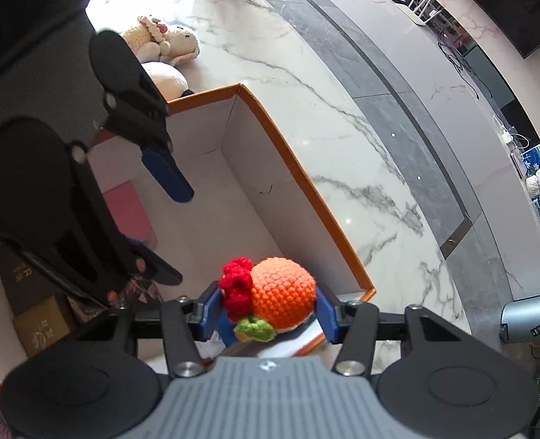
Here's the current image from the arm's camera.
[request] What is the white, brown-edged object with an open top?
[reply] An open box
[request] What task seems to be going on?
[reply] The gripper seems to be putting a crocheted toy into a box or taking it out.
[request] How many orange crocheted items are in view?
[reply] There is one orange crocheted item.
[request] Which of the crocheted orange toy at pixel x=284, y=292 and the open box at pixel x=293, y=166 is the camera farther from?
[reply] the open box
